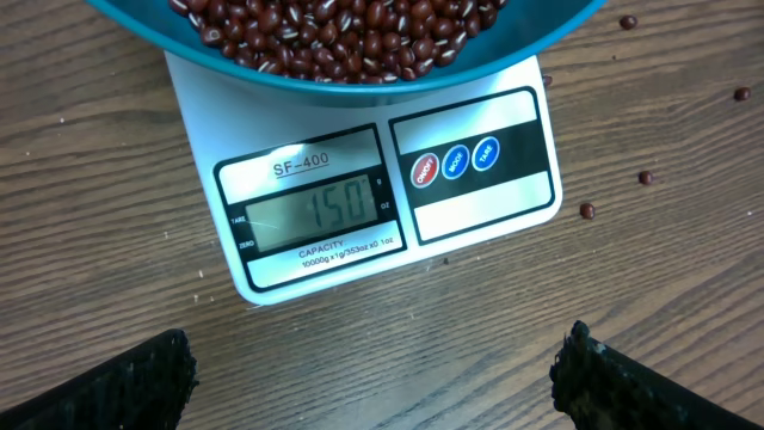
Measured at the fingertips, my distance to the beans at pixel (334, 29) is 10.1 cm.
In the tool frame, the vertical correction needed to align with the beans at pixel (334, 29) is 7.1 cm up.
